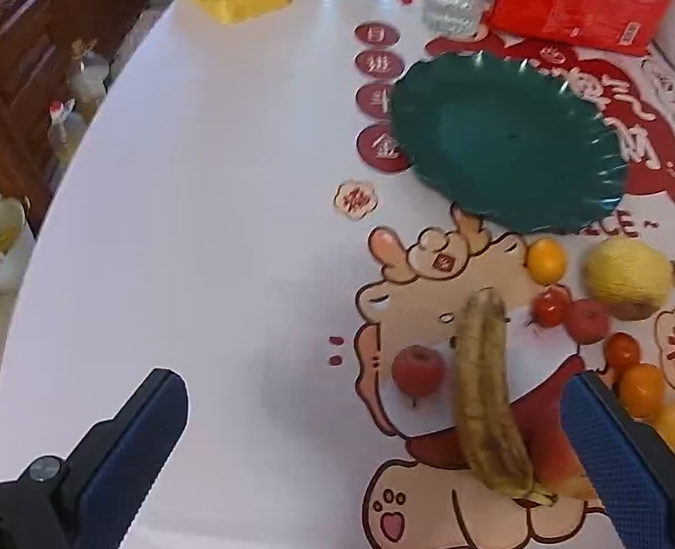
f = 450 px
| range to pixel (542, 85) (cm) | 42 |
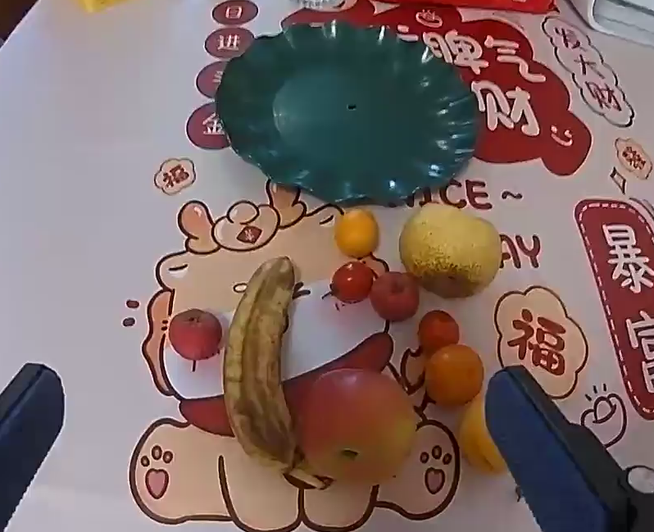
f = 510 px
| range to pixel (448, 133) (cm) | 43 |
